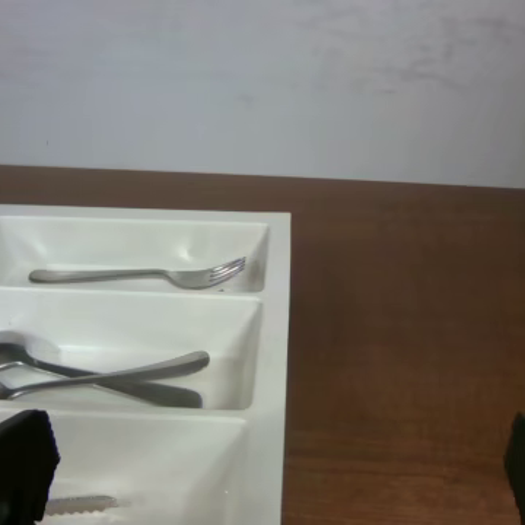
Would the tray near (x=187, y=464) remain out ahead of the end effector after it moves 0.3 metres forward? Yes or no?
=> No.
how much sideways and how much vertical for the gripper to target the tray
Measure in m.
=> Left by 0.048 metres / down by 0.132 metres.
